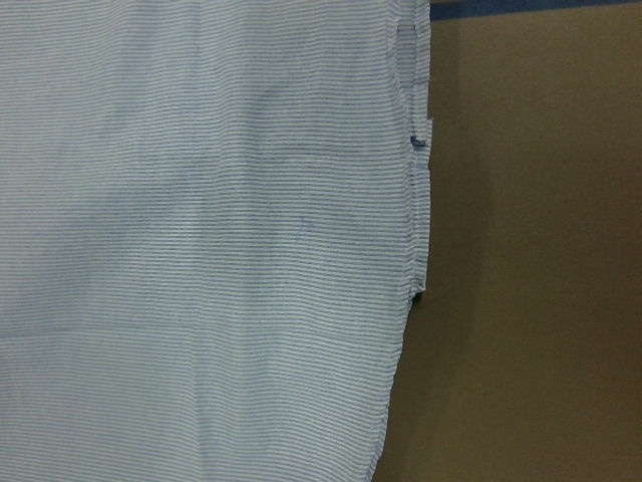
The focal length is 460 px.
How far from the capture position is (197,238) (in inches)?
11.12

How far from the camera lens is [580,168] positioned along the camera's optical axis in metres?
0.239

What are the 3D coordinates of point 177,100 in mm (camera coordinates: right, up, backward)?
(-90, 86, -287)

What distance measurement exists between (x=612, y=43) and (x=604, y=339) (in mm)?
152

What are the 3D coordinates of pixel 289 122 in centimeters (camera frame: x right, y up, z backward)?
(-1.9, 6.9, -27.1)

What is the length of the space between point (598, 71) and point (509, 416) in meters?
0.186

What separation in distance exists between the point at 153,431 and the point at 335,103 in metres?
0.230

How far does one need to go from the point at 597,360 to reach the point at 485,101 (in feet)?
0.482

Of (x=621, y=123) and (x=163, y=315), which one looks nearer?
(x=621, y=123)

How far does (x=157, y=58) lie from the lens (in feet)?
0.965

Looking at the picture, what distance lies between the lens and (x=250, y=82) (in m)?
0.275

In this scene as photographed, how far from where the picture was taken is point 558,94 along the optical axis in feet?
0.795

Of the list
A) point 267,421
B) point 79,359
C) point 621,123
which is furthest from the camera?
point 79,359

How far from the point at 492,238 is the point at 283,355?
0.442 ft

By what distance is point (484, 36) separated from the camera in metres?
0.251

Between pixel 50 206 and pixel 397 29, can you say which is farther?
pixel 50 206

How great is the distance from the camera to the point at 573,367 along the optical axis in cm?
24.0

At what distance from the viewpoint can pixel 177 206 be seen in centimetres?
28.6

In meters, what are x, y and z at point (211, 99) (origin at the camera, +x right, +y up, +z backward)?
(-0.067, 0.085, -0.281)

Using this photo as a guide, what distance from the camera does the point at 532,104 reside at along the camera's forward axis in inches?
9.65

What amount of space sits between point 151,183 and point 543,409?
10.16 inches

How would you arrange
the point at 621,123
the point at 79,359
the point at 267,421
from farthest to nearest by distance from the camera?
the point at 79,359 → the point at 267,421 → the point at 621,123

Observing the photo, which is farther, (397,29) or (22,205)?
(22,205)
